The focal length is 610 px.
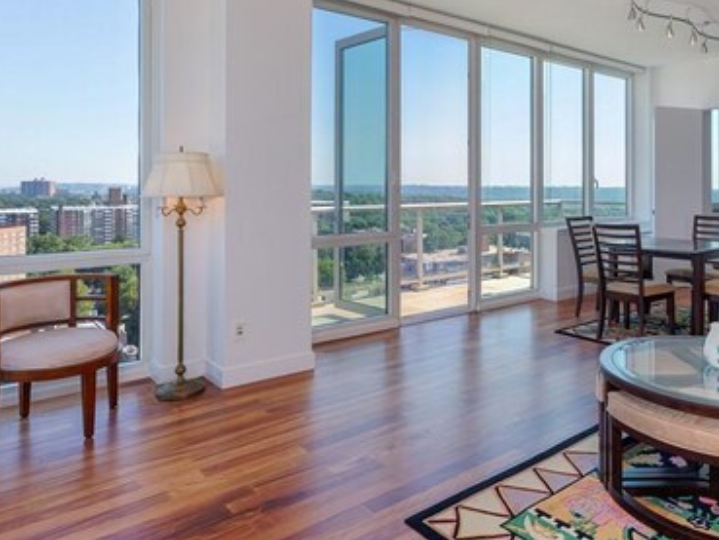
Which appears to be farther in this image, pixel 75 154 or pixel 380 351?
pixel 380 351

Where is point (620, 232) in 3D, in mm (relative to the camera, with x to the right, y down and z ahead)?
(2201, -311, 4891)

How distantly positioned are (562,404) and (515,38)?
407 cm

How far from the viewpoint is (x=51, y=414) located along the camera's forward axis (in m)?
3.59

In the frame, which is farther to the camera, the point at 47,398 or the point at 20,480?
the point at 47,398

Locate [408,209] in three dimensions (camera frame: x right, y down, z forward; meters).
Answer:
(0.46, -0.55, 5.51)

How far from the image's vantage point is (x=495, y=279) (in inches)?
247

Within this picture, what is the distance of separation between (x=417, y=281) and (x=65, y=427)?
3200 millimetres

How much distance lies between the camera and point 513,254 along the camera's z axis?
642 cm

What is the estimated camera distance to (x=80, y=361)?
314 cm

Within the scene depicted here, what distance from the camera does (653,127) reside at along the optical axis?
23.0 feet

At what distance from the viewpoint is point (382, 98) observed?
17.0ft

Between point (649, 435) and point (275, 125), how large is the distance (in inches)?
113

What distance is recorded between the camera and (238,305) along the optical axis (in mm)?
3925

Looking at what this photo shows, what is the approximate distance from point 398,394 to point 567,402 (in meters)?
0.98

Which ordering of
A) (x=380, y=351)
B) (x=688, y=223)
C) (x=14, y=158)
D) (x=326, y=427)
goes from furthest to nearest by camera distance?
(x=688, y=223), (x=380, y=351), (x=14, y=158), (x=326, y=427)

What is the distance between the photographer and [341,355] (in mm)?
4553

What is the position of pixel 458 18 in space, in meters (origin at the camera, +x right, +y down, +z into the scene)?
(0.92, -2.30, 5.44)

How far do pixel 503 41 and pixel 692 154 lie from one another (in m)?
2.98

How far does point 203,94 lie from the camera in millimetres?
4075

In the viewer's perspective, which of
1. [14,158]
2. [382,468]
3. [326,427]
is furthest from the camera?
[14,158]

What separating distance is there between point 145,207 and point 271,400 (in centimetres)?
150

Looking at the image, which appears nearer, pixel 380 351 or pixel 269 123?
pixel 269 123
